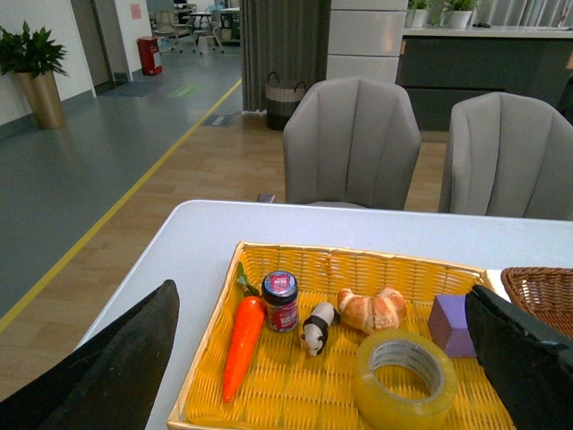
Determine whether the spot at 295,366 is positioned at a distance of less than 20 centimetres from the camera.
No.
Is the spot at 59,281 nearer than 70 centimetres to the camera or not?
No.
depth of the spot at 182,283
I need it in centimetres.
~60.8 centimetres.
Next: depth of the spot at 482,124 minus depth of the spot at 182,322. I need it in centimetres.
~44.4 centimetres.
